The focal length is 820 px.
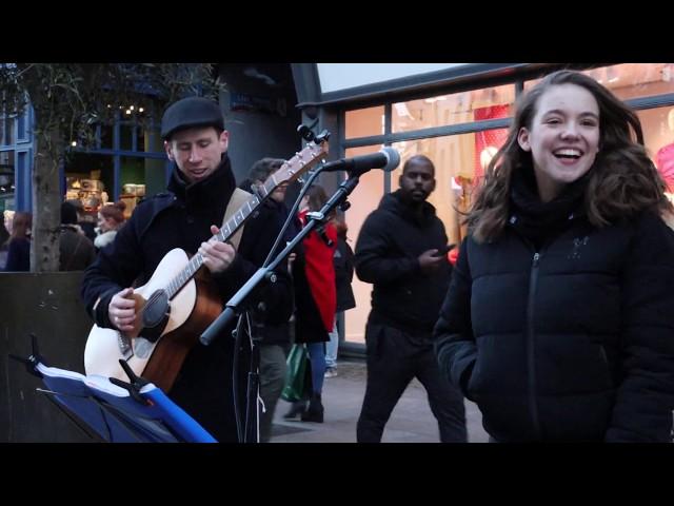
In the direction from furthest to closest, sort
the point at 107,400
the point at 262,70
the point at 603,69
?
1. the point at 262,70
2. the point at 603,69
3. the point at 107,400

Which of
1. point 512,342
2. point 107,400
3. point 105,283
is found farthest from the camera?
point 105,283

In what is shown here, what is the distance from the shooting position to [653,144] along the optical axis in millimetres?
7926

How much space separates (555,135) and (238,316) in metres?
1.25

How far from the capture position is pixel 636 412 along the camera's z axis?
2104 millimetres

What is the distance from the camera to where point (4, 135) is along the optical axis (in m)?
14.5

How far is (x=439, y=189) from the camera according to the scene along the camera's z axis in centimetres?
996

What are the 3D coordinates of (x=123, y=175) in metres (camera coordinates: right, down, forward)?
(-3.96, -1.44, 15.30)

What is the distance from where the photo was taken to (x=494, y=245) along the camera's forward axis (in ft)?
8.14

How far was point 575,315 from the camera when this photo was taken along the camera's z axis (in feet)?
7.22

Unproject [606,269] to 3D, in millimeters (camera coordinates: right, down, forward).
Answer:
(722, 44, 2211)

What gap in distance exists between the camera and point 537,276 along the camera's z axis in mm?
2305

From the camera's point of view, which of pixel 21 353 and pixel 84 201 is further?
pixel 84 201

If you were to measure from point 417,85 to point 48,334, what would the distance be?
5705 millimetres

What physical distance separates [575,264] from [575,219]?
14 cm

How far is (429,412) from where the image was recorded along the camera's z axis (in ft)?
24.8

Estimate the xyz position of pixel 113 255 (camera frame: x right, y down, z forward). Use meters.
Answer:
(-0.95, 0.01, 3.49)

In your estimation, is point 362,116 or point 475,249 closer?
point 475,249

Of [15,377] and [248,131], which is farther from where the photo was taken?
[248,131]

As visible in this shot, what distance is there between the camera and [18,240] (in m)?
8.08

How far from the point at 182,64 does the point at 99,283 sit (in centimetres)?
282

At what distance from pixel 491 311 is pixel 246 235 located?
1.19m

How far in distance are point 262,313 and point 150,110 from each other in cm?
366
